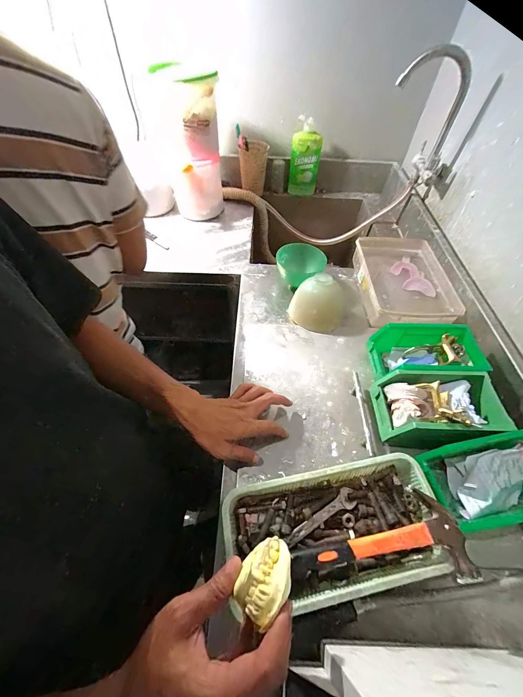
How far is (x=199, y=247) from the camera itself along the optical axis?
31.86 inches

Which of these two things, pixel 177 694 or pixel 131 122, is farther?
pixel 131 122

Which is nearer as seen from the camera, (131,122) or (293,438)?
(293,438)

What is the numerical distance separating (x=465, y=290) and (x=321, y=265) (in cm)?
30.8

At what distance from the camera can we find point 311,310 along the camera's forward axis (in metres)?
0.586

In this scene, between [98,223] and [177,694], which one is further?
[98,223]

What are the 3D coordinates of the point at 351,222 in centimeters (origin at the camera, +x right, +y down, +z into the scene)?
(37.0, -51.7, 112.5)

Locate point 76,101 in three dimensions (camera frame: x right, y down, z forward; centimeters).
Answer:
(-24.0, -32.1, 35.4)

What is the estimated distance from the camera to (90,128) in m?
0.372

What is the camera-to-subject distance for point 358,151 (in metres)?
0.846

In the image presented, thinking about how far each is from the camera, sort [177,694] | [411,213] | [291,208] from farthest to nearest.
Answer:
[291,208]
[411,213]
[177,694]

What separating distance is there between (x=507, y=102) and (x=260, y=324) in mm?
704

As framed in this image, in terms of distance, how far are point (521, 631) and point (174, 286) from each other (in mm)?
890

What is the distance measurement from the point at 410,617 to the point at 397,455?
0.200 m

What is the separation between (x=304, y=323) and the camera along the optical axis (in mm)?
607

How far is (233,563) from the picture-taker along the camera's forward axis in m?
0.262

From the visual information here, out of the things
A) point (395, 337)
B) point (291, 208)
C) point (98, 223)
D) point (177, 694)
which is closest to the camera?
point (177, 694)

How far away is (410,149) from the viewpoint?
2.524ft

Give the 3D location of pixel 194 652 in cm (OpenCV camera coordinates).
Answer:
(-5.2, 23.8, 21.4)

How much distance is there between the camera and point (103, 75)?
2.511 feet

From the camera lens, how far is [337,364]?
54.9cm

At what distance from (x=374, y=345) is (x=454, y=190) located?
0.464 m

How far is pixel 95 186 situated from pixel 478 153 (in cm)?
75.9
